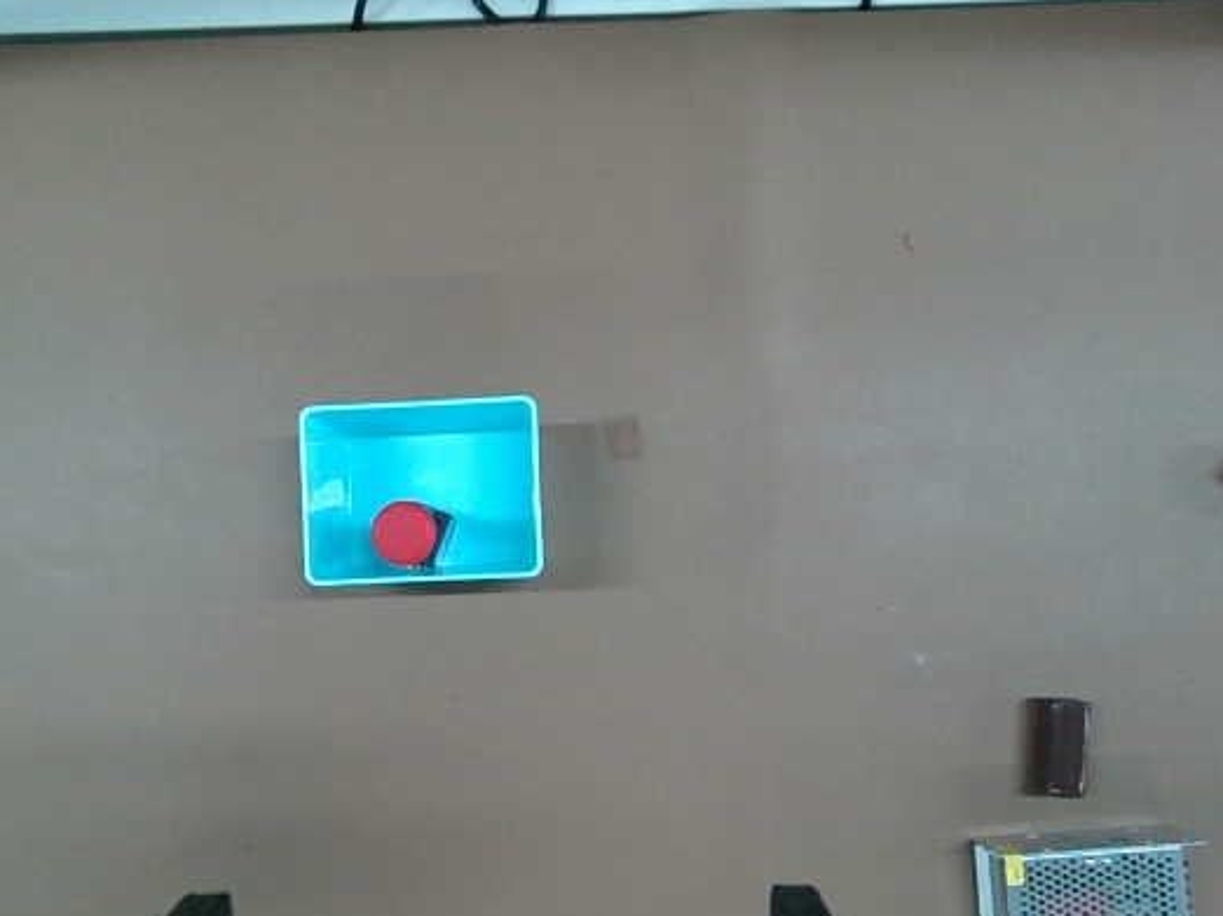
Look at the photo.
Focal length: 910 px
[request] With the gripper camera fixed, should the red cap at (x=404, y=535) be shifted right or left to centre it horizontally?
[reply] right
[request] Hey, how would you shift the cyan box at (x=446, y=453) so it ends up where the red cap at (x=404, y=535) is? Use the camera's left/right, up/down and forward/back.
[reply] 14 mm to the left, then 58 mm down, then 81 mm back
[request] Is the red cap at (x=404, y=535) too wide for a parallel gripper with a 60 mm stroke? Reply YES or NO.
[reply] NO
